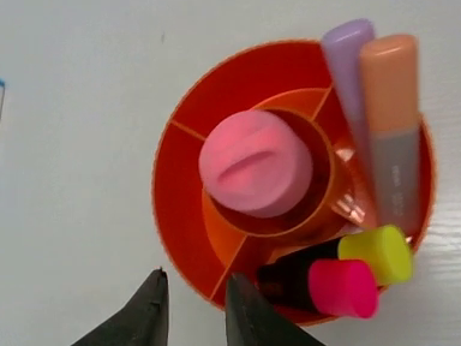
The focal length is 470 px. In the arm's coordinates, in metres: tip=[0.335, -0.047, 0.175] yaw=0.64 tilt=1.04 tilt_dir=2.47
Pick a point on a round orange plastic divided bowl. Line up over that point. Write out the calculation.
Round orange plastic divided bowl: pixel (211, 243)
Where the gripper would land: (279, 279)
Offset right in the picture ~ -0.050 m
Offset up in the picture ~ 0.023 m
Picture right, in the arm's axes = (cos(yaw), sin(yaw)) = (cos(0.64), sin(0.64)) = (0.802, 0.597)
Picture up, in the arm's axes = (-sin(yaw), cos(yaw)) = (-0.597, 0.802)
Move = offset right * picture right + offset up * picture up = -0.050 * (0.802, 0.597) + 0.023 * (-0.597, 0.802) = (-0.054, -0.011) m
Goal = tip + move = (0.335, -0.047) + (-0.054, -0.011) = (0.281, -0.058) m
Distance to move = sqrt((-0.054)**2 + (-0.011)**2) = 0.055 m
Already lined up (within 0.02 m)? 0.055 >= 0.02, so no
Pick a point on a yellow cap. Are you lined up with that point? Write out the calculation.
Yellow cap: pixel (382, 246)
Where the gripper would land: (279, 279)
Offset right in the picture ~ 0.052 m
Offset up in the picture ~ 0.013 m
Picture right, in the arm's axes = (cos(yaw), sin(yaw)) = (cos(0.64), sin(0.64)) = (0.802, 0.597)
Picture up, in the arm's axes = (-sin(yaw), cos(yaw)) = (-0.597, 0.802)
Move = offset right * picture right + offset up * picture up = 0.052 * (0.802, 0.597) + 0.013 * (-0.597, 0.802) = (0.034, 0.041) m
Goal = tip + move = (0.335, -0.047) + (0.034, 0.041) = (0.369, -0.006) m
Distance to move = sqrt(0.034**2 + 0.041**2) = 0.053 m
Lined up (within 0.02 m)? 0.053 >= 0.02, so no
